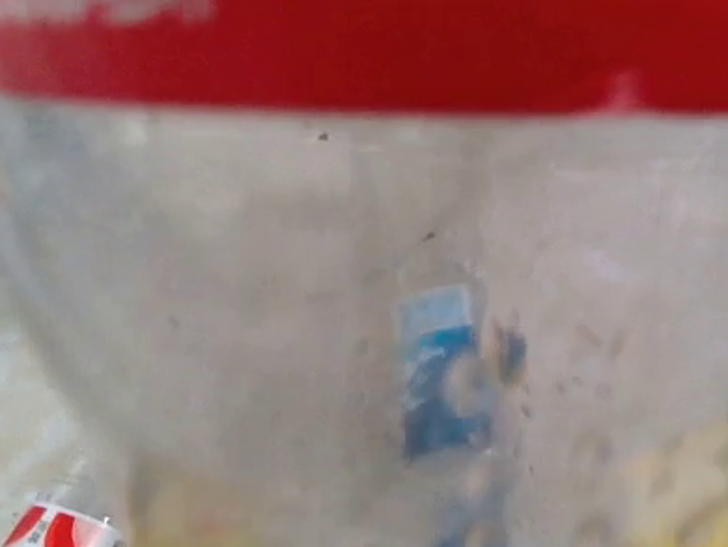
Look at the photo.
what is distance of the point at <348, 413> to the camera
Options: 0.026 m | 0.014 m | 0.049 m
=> 0.049 m
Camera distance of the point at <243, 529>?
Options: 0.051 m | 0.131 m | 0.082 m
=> 0.051 m
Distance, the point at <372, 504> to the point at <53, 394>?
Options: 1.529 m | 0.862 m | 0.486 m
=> 0.486 m
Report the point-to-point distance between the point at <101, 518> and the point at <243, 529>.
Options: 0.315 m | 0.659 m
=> 0.315 m
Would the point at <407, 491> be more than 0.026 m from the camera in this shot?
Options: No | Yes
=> Yes
